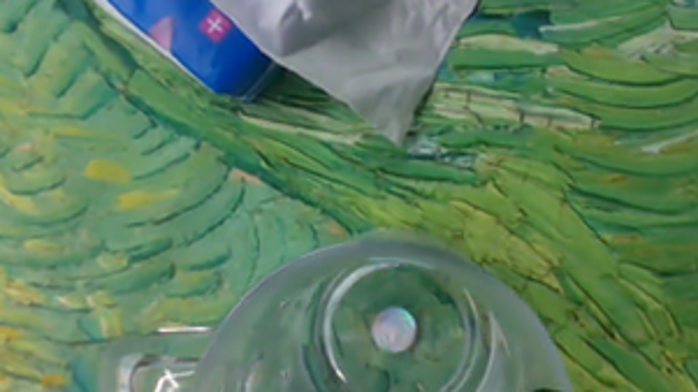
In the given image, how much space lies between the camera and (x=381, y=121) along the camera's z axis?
35.0 cm

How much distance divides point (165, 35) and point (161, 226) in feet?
0.26

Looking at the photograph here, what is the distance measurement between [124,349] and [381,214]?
0.335 feet

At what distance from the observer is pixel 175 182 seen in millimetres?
373

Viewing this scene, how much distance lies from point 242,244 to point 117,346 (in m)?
0.06

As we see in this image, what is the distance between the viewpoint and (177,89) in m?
0.37

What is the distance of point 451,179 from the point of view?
365 mm

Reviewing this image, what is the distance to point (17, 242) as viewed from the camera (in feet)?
1.24

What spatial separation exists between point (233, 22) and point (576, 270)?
5.78 inches

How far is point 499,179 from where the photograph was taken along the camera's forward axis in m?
0.36

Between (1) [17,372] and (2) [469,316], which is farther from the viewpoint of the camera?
(1) [17,372]

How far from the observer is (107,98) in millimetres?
373

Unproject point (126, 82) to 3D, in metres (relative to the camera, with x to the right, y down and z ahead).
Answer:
(-0.079, -0.040, 0.372)

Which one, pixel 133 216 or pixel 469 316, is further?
pixel 133 216

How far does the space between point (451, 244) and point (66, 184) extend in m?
0.14

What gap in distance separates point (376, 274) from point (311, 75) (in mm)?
76

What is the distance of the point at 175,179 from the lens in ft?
1.22

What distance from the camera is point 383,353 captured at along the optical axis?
1.143ft

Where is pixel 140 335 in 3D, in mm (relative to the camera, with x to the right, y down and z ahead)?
(-73, 48, 377)

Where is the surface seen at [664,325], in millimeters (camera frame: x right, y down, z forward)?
(109, 45, 363)
